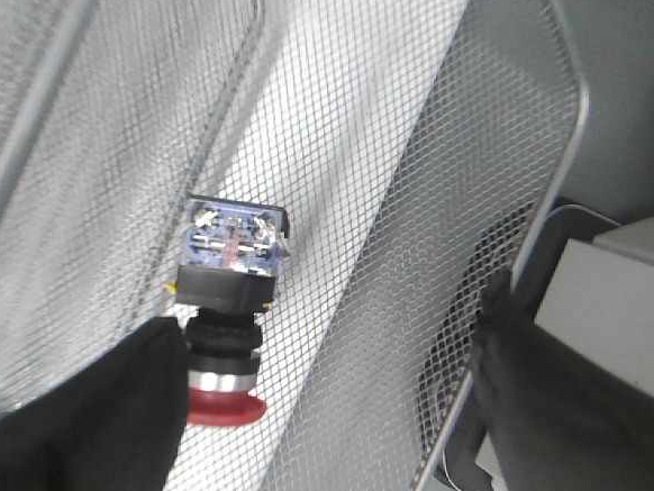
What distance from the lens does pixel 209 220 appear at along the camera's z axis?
189 mm

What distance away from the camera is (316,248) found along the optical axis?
0.989 feet

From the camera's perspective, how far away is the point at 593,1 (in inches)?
40.16

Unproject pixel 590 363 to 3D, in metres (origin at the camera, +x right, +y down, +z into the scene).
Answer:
(0.041, 0.018, 0.086)

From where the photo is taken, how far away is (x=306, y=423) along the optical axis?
1.007ft

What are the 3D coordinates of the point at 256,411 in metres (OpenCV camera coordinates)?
(-0.024, 0.058, 0.195)

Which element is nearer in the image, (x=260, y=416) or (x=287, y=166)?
(x=260, y=416)

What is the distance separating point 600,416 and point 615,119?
3.669ft

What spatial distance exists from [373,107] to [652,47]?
98.5cm

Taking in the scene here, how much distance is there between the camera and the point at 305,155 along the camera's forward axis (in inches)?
11.79

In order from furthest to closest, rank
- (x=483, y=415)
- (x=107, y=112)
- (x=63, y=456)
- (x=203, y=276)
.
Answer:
(x=107, y=112), (x=203, y=276), (x=483, y=415), (x=63, y=456)

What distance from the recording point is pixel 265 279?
0.193 m

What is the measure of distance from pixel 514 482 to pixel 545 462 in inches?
0.55

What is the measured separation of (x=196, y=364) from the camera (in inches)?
7.42

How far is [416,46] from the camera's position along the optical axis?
297 millimetres

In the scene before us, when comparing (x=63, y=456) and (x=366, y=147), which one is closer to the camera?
(x=63, y=456)

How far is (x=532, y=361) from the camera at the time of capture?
0.092 m

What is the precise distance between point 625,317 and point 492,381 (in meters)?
0.820

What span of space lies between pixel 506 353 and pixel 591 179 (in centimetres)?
105.2

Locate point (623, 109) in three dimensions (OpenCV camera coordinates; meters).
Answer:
(0.560, -0.257, 1.036)

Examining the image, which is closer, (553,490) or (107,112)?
(553,490)

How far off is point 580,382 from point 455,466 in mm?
950

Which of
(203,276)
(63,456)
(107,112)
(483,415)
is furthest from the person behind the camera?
(107,112)
